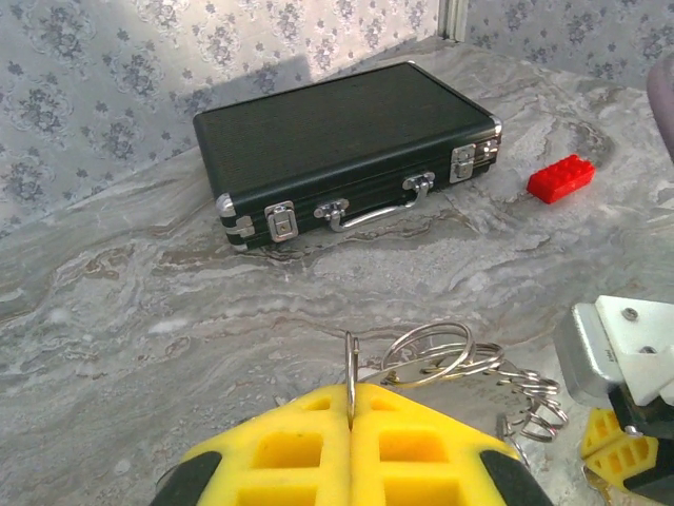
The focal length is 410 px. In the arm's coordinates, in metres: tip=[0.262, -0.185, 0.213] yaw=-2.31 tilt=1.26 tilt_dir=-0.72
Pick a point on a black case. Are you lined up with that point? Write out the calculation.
Black case: at (340, 153)
Going straight down, the gripper lands: below the picture
Error right in the picture ≈ -0.015 m
Error up in the picture ≈ 0.313 m
Picture right, in the arm's axes = (cos(yaw), sin(yaw)) = (cos(-2.31), sin(-2.31)) = (-0.674, -0.739)
Picture up, in the arm's axes = (-sin(yaw), cos(yaw)) = (0.739, -0.674)
Move = error right × picture right + error up × picture up = -0.015 × (-0.674, -0.739) + 0.313 × (0.739, -0.674) = (0.241, -0.200) m
New position = tip + move = (0.262, -0.185) + (0.241, -0.200) = (0.503, -0.385) m
Distance to move = √(0.241² + (-0.200)²) = 0.313 m
Lined up (within 0.02 m)? 0.313 ≥ 0.02, so no
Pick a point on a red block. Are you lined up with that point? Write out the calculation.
Red block: at (572, 173)
Going straight down, the gripper lands: below the picture
Error right in the picture ≈ 0.222 m
Error up in the picture ≈ 0.323 m
Picture right, in the arm's axes = (cos(yaw), sin(yaw)) = (cos(-2.31), sin(-2.31)) = (-0.674, -0.739)
Picture up, in the arm's axes = (-sin(yaw), cos(yaw)) = (0.739, -0.674)
Move = error right × picture right + error up × picture up = 0.222 × (-0.674, -0.739) + 0.323 × (0.739, -0.674) = (0.089, -0.382) m
New position = tip + move = (0.262, -0.185) + (0.089, -0.382) = (0.351, -0.567) m
Distance to move = √(0.089² + (-0.382)²) = 0.392 m
Lined up (within 0.02 m)? 0.392 ≥ 0.02, so no
